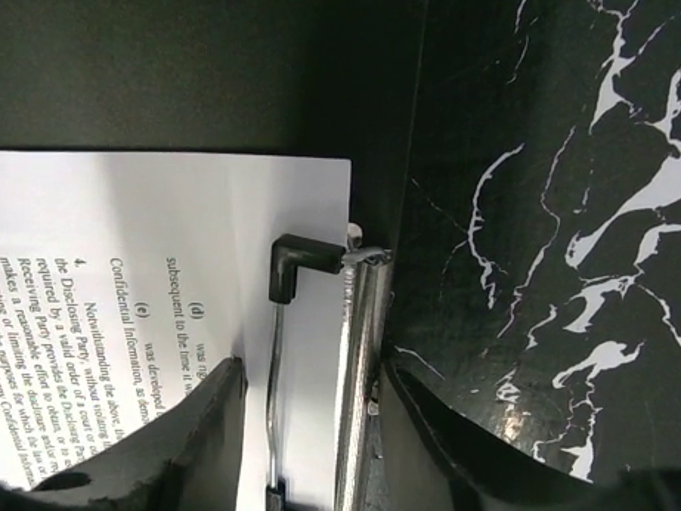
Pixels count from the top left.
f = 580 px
Operator: Depth of the point at (575, 278) from the viewer?
Robot: 14.0 centimetres, roughly.
Operator: What depth would a depth sensor at the camera report for the point at (609, 256)?
Robot: Its depth is about 13.7 centimetres.
Operator: Guess how far the point at (511, 253) is from the lens.
Robot: Close to 13.6 centimetres.
Operator: Please tell me the depth of the point at (161, 234) as seen from the camera.
Robot: I'd estimate 13.0 centimetres.
Operator: How far do you reckon the point at (50, 473) is from the point at (560, 271)?
Robot: roughly 15.3 centimetres
Operator: Check: the point at (50, 473) nearer than 37 centimetres to camera? Return a boolean.
Robot: True
Operator: dist the point at (575, 278) to the point at (514, 22)?
Robot: That's roughly 6.1 centimetres.
Operator: At what distance from the camera does the point at (514, 22) appear?
Robot: 11.3 centimetres.
